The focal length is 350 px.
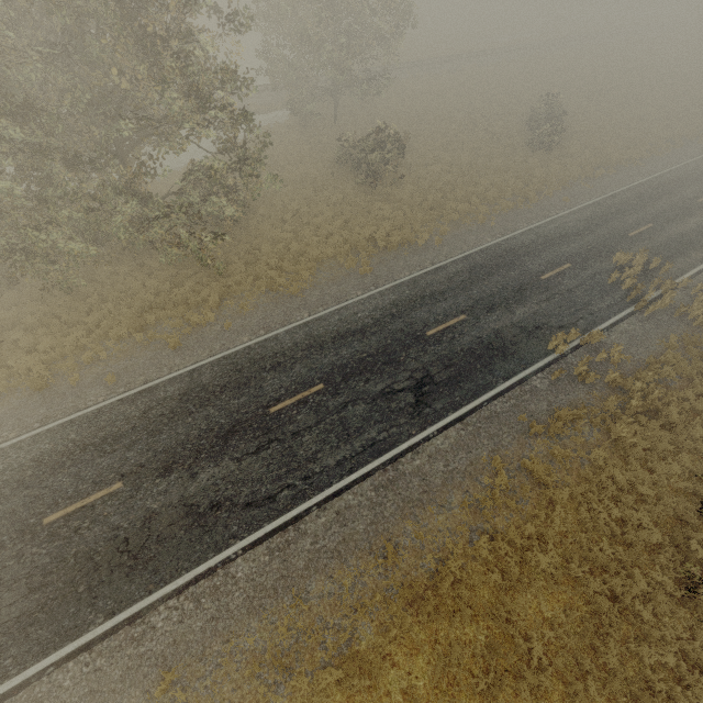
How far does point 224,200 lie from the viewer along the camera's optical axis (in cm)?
1802

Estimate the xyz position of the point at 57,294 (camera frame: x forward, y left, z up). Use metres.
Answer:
(17.31, 14.47, 2.79)

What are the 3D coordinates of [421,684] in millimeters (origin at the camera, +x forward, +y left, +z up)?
(8852, -1756, -8395)

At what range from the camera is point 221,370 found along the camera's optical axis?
563 inches

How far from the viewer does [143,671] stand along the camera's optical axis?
29.0ft

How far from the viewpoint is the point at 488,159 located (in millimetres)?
26469

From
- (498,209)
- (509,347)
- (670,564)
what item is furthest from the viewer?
(498,209)

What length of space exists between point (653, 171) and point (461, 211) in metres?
16.4

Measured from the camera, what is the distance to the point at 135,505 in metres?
11.0

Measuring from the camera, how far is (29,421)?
43.0 ft

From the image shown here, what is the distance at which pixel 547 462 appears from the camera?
12219 mm

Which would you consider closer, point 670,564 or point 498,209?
point 670,564

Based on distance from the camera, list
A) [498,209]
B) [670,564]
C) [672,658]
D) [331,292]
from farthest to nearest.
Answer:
[498,209] > [331,292] > [670,564] > [672,658]

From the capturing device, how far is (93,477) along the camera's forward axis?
11.5 metres

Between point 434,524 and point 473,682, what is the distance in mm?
3666

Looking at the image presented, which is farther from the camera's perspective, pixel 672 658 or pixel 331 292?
pixel 331 292

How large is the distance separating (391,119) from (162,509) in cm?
3404

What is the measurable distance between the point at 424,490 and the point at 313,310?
9.34m

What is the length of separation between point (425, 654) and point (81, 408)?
1419cm

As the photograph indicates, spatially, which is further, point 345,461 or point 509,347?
point 509,347

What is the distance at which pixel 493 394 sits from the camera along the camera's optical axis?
1374cm
